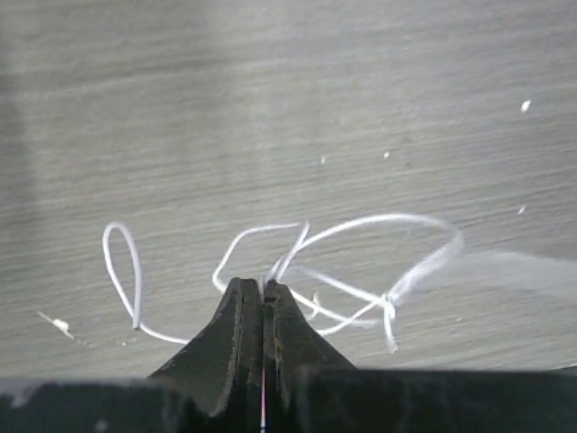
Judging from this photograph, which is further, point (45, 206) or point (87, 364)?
point (87, 364)

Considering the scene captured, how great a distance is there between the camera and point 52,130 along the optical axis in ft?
0.79

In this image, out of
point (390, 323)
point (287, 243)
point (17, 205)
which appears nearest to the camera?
point (17, 205)

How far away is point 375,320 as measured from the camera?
12.58 inches

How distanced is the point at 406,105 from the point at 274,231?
0.312ft

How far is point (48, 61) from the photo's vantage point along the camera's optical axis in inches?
9.04

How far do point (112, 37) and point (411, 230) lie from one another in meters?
0.19

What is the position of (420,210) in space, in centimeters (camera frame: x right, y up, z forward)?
(7.4, 0.3, 29.7)

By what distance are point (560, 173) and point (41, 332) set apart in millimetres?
306

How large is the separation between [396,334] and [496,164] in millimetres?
118

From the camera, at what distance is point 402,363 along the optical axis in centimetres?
33.7

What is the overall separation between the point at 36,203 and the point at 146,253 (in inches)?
2.33

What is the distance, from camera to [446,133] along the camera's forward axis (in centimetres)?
28.2

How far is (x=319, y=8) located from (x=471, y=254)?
168 mm

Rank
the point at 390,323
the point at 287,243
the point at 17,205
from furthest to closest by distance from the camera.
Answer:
the point at 390,323, the point at 287,243, the point at 17,205

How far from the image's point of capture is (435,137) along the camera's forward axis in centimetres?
28.1

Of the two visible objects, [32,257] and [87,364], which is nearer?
[32,257]

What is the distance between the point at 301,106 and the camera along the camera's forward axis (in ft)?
0.85

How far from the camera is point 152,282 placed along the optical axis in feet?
0.92

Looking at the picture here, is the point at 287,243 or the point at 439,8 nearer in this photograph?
the point at 439,8

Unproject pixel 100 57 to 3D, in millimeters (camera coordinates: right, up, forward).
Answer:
(-85, 72, 234)

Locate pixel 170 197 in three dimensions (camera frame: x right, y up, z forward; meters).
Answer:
(-0.060, 0.010, 0.265)

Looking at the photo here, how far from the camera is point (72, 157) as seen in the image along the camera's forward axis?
9.73 inches
